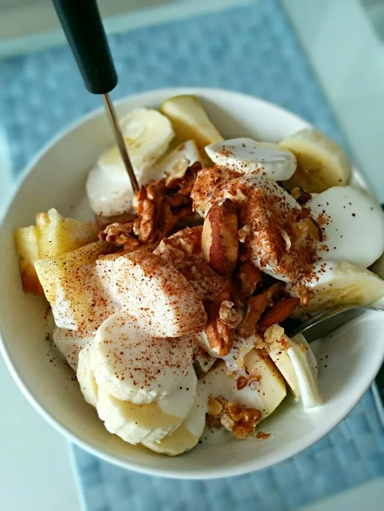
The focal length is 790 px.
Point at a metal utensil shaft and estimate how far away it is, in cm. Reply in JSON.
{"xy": [120, 141], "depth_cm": 31.5}
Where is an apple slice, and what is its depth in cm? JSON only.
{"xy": [75, 287], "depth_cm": 30.1}
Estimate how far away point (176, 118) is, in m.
0.337
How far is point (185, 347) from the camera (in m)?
0.296
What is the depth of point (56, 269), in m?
0.300
